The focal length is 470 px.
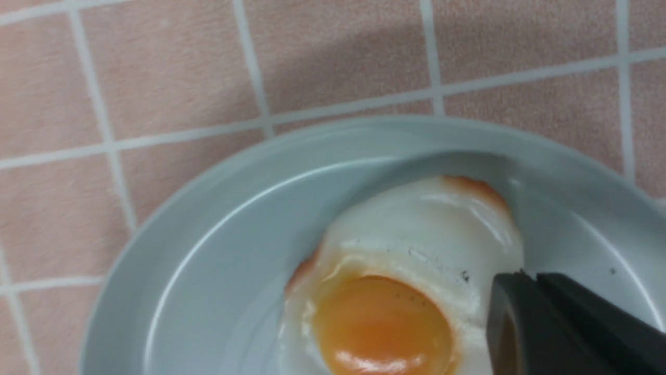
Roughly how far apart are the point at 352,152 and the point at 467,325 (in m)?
0.053

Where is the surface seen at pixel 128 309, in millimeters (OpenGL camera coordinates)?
(-62, -33, -136)

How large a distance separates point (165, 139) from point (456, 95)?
8.4 cm

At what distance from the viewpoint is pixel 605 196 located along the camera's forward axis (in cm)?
12.1

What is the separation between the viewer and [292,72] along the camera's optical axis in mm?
130

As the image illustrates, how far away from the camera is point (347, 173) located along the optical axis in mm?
131

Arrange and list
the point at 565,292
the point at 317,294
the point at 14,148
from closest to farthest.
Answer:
1. the point at 565,292
2. the point at 317,294
3. the point at 14,148

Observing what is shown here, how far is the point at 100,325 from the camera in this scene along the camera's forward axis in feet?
0.433

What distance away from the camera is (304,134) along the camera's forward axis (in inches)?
5.06

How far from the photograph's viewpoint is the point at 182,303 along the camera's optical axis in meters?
0.144

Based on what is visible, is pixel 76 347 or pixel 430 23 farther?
pixel 76 347

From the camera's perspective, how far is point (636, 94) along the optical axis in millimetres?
124

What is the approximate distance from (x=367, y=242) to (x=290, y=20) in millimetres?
63

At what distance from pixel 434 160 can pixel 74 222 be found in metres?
0.110

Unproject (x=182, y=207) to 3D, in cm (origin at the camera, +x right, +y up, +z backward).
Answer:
(-4.5, -0.3, -13.2)

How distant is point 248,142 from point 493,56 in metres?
0.071

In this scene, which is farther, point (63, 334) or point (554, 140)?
point (63, 334)

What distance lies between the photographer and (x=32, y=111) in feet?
0.458

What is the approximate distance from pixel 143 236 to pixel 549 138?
4.49 inches

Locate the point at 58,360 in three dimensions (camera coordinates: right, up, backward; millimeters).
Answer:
(-95, -55, -158)

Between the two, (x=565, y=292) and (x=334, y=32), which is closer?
(x=565, y=292)

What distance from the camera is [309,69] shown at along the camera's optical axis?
130mm

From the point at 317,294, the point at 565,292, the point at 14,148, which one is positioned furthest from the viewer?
the point at 14,148
